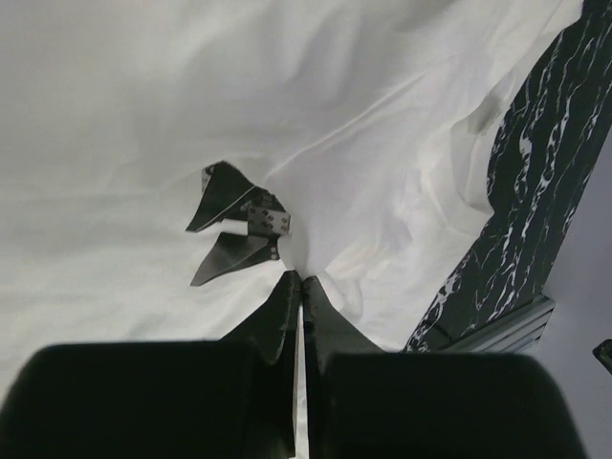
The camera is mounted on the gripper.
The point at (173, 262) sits 7.9 inches from the camera.
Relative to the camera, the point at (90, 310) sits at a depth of 7.4 inches.
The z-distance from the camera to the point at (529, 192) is 15.5 inches.
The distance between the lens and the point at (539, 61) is 12.1 inches.
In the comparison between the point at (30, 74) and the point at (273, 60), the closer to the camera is the point at (30, 74).
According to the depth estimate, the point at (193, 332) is 9.0 inches from the camera.
